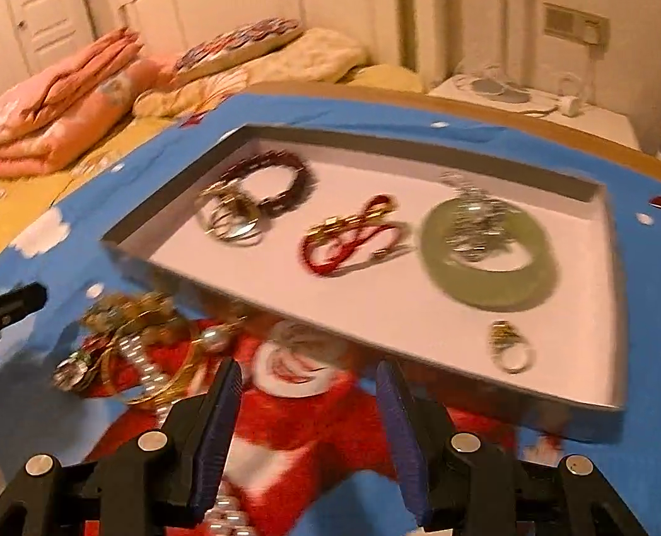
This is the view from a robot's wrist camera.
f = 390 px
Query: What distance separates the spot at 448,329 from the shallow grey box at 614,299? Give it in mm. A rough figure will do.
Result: ~89 millimeters
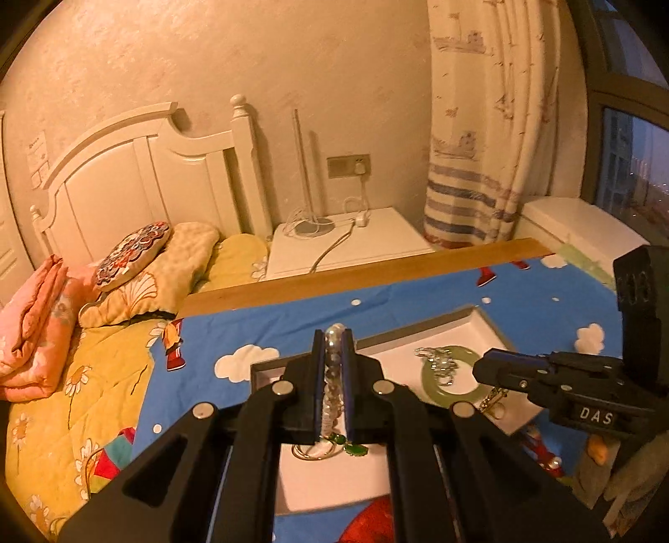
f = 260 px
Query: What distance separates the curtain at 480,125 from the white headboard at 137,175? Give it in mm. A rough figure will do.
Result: ~1301 millimeters
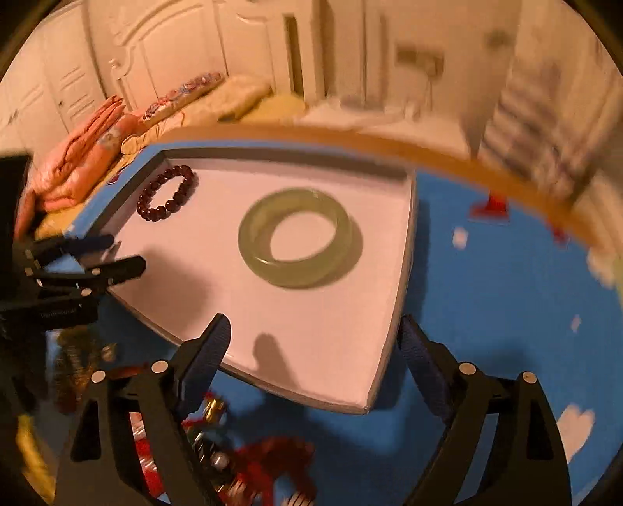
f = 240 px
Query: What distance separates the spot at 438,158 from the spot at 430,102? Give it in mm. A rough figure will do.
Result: ~687 millimeters
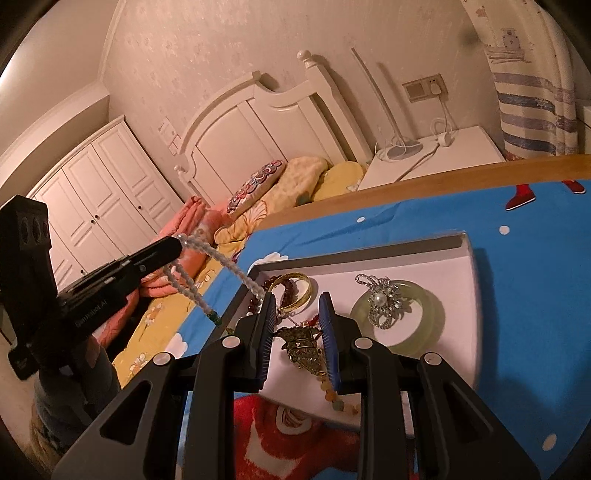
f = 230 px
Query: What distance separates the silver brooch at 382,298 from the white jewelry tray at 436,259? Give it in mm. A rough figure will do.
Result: ~75 millimeters
